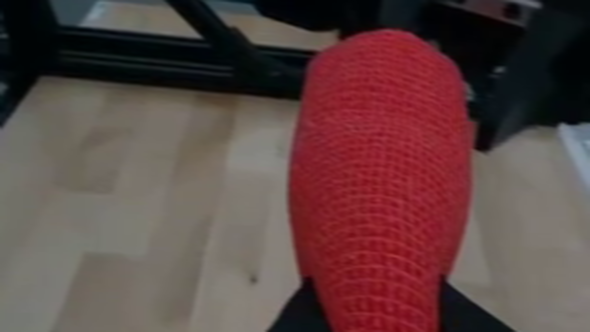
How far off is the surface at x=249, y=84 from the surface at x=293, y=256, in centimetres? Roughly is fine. Looks like 23 cm.
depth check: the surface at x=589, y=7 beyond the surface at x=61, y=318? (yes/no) no
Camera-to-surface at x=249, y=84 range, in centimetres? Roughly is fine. Around 59 cm.
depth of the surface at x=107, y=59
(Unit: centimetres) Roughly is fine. Somewhere near 60 cm.
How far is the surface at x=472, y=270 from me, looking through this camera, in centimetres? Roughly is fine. Close to 43 cm.
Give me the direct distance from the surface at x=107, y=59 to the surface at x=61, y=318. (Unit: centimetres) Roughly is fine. Looks like 31 cm.
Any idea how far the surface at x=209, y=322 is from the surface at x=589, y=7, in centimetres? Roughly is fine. Straight line: 29 cm.
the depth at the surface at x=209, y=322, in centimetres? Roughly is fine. Somewhere near 37 cm.
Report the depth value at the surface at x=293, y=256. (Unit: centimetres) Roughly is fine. Estimated at 43 cm.
